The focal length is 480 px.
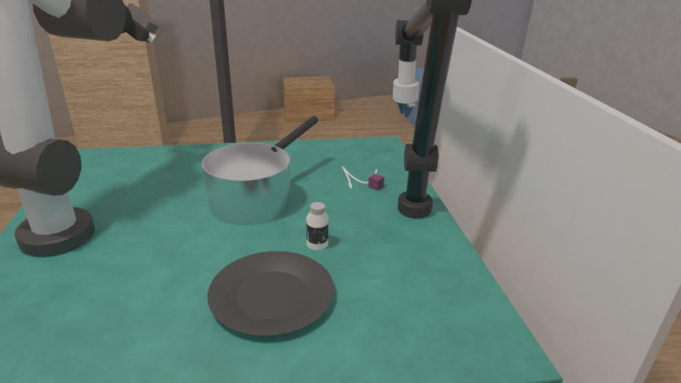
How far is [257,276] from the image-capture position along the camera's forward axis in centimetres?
91.7

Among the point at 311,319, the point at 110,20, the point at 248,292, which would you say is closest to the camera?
the point at 311,319

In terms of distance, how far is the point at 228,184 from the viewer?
3.359ft

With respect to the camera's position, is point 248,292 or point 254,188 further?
point 254,188

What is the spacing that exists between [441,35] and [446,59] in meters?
0.052

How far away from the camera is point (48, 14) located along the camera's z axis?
895 millimetres

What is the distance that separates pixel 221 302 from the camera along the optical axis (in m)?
0.840

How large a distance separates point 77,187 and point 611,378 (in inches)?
48.33

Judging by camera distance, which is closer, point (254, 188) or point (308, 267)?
point (308, 267)

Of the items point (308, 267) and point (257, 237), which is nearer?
point (308, 267)

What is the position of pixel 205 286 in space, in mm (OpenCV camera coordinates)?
(-252, 177, 895)

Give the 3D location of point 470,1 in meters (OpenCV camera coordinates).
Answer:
(0.220, -0.322, 0.813)

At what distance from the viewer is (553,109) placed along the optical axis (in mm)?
914

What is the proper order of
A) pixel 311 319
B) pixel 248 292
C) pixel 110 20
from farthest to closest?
pixel 110 20
pixel 248 292
pixel 311 319

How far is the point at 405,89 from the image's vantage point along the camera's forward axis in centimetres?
132.0

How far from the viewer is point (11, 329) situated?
78.9 centimetres

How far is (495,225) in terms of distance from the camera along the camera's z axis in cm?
117.6

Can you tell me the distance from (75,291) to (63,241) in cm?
13.7

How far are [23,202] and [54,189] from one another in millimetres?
78

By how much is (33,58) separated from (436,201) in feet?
2.932

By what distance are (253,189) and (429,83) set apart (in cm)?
42.7

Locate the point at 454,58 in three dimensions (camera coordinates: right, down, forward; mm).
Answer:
(325, -379, 1361)

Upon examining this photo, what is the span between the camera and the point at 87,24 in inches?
34.96
